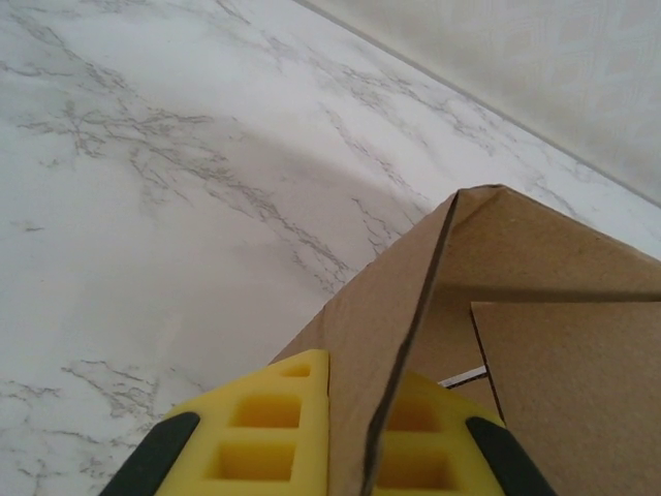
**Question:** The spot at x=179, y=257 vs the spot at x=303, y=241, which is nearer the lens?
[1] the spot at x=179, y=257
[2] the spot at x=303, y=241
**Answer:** [1] the spot at x=179, y=257

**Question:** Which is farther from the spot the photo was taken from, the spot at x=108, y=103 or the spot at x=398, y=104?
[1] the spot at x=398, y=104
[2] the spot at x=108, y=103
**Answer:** [1] the spot at x=398, y=104

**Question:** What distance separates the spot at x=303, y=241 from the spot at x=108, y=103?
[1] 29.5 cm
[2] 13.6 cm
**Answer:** [2] 13.6 cm

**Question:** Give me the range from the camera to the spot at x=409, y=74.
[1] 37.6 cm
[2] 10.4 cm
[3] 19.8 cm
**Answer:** [1] 37.6 cm

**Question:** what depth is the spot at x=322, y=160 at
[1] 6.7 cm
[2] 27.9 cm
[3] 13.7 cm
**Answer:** [2] 27.9 cm

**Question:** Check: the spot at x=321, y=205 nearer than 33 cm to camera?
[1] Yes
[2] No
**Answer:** [1] Yes

